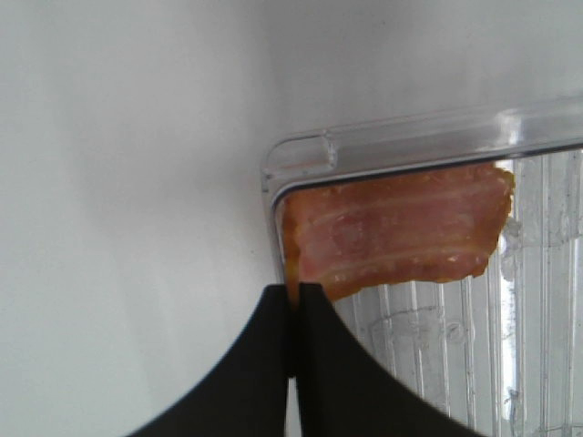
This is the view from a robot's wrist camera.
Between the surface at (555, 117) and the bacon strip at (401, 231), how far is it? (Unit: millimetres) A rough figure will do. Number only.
71

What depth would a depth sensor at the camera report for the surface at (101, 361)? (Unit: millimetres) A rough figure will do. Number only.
187

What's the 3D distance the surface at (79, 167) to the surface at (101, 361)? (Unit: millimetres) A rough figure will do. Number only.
82

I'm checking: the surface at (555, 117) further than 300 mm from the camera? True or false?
false

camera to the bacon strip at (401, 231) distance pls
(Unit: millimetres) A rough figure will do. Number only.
174

